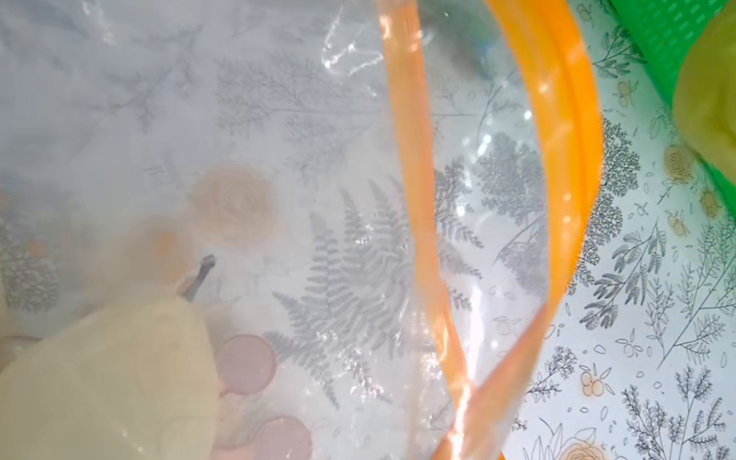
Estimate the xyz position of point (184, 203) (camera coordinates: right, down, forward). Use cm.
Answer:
(-8.5, -1.0, 23.9)

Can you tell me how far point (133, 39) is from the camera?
0.261 m

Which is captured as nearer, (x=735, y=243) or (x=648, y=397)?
(x=648, y=397)

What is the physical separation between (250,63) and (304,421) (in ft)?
0.565

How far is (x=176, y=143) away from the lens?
249 mm

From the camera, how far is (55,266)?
0.703 ft

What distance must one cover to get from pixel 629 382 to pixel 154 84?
0.315 metres

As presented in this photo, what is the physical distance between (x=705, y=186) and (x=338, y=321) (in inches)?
12.59

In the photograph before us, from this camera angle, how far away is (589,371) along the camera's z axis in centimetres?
28.8

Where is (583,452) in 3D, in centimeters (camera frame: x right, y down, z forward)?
(12.7, 12.2, 26.9)

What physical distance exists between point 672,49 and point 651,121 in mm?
47

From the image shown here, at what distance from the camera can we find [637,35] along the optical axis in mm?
384

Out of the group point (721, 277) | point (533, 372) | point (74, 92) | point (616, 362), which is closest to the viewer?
point (74, 92)

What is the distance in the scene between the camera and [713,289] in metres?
0.345

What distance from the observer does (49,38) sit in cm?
24.9

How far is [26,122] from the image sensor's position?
23.4cm

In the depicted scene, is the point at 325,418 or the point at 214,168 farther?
the point at 214,168

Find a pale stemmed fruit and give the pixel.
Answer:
(95, 437)
